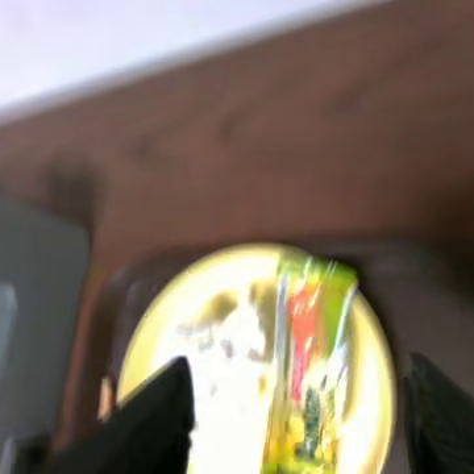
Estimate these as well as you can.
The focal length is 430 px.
the wrapper seen at (314, 356) side-to-side offset from the jaws:
Right: 0.014 metres
remaining stroke from the jaw tips to the wrapper seen at (314, 356):
0.136 metres
